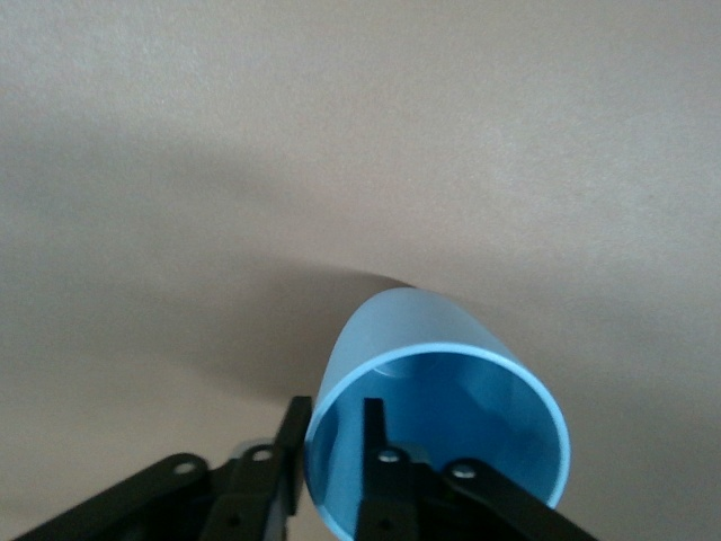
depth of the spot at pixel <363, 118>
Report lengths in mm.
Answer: The depth is 199 millimetres.
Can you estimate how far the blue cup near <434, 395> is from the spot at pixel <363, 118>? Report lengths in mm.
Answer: About 133 millimetres, straight-line.
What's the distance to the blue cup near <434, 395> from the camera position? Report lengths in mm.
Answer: It's about 208 millimetres away.
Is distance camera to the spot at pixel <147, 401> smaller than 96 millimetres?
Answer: No
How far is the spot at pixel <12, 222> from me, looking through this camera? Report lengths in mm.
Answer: Approximately 210 millimetres.
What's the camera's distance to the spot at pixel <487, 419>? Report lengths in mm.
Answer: 177 millimetres or so.
